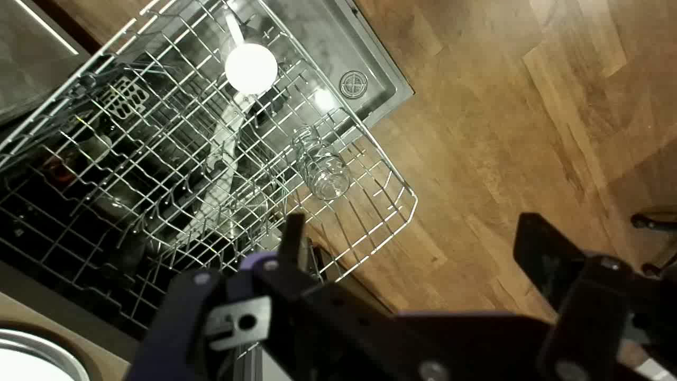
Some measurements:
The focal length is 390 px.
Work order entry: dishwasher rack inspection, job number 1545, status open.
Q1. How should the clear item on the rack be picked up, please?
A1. Gently, with a light grip.

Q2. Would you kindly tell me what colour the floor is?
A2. The floor is brown.

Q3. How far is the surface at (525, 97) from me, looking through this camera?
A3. 60.5 in

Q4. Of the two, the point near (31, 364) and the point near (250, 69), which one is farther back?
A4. The point near (250, 69)

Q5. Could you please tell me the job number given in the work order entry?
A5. Job number 1545

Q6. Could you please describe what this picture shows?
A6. An open dishwasher is seen from above, with a wire rack holding a clear glass and a white round-ended item, beside a wood-look floor and with dark gripper parts at the bottom edge.

